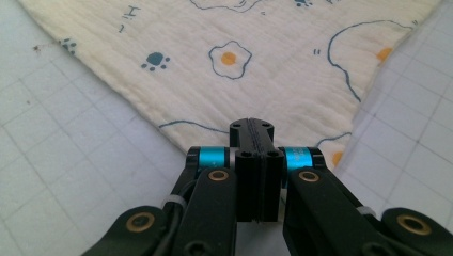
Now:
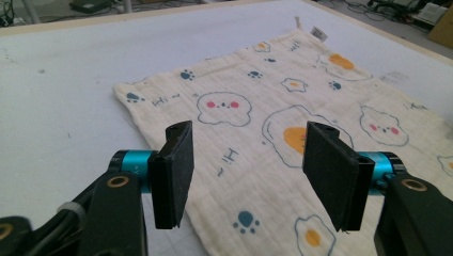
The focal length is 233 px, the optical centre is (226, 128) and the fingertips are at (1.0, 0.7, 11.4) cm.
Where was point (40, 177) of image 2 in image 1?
out of view
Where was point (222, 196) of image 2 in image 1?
[126, 48]
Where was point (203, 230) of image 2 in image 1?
[107, 75]
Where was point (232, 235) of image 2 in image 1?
[139, 72]
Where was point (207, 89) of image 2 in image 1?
out of view
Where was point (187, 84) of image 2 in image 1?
out of view
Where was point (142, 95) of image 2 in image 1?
out of view
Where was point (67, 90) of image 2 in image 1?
out of view
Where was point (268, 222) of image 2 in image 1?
[181, 57]
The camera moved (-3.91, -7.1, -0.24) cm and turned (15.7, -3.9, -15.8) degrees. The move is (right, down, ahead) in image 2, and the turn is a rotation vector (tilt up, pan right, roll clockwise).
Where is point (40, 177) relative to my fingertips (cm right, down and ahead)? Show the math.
Same point in image 1: out of view, so can't triangulate
Estimated depth ~ 15.4 cm
Right of the camera ~ -12.5 cm
Down from the camera ~ 3.3 cm
Offset = (right, down, depth) - fingertips = (-12.5, 3.3, 15.4) - (1.0, 0.7, 11.4) = (-13.5, 2.6, 4.0) cm
Between the fingers? no
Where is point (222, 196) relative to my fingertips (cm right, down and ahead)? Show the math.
Same point in image 1: (126, 48)
Lens distortion: small
Corrected for the turn = (126, 48) rotated by (-15.7, 3.9, 15.8) degrees = (165, 95)
Shift in y = 95 - 196 = -101 px
Pixels from centre = 95 - 128 = -33 px
Depth = (focal length * move down - pixels from centre * move ahead) / shift = (233 * (-7.1) - (-33) * (-0.24)) / (-101) = (-1654.3 - 7.92) / (-101) = -1662.22 / (-101) = 16.5 cm
Right of the camera = (x - centre x) * depth / focal length = (222 - 226) * 16.5 / 233 = -0.3 cm
Down from the camera = (y - centre y) * depth / focal length = (196 - 128) * 16.5 / 233 = 4.8 cm
Offset = (right, down, depth) - fingertips = (-0.3, 4.8, 16.5) - (1.0, 0.7, 11.4) = (-1.3, 4.1, 5.1) cm
Between the fingers? no
